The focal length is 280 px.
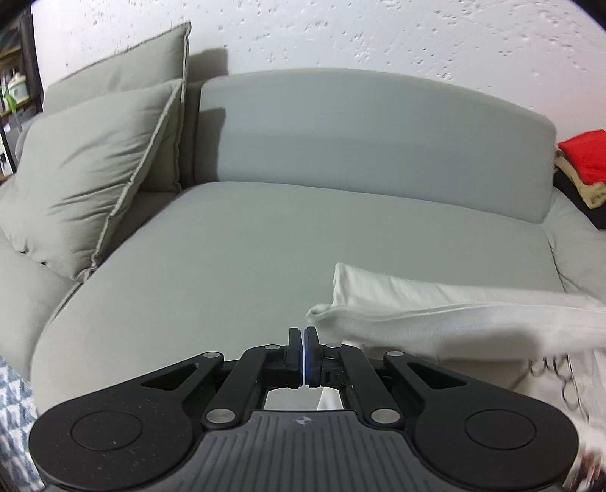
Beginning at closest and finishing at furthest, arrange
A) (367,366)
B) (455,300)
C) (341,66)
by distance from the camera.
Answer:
(367,366), (455,300), (341,66)

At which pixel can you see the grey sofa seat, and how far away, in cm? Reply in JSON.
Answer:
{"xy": [246, 257], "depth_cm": 39.3}

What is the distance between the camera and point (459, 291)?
0.323 m

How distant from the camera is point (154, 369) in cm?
25.6

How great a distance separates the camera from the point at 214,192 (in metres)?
0.560

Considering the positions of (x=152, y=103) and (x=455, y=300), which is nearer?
(x=455, y=300)

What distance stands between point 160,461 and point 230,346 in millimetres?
249

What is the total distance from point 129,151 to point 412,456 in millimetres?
613

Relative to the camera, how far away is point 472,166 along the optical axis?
467mm

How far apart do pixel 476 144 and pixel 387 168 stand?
20.0 cm

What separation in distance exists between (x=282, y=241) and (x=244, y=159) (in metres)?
0.300

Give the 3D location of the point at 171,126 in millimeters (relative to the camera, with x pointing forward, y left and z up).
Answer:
(557, 322, 340)

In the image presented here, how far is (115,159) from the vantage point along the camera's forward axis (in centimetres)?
43.6

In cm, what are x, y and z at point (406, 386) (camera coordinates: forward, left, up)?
(7.5, -3.0, -3.6)

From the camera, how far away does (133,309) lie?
323 millimetres

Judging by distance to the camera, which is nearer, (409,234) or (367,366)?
(367,366)

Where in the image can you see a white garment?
(435, 314)

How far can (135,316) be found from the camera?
0.312m

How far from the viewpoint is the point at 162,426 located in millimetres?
52
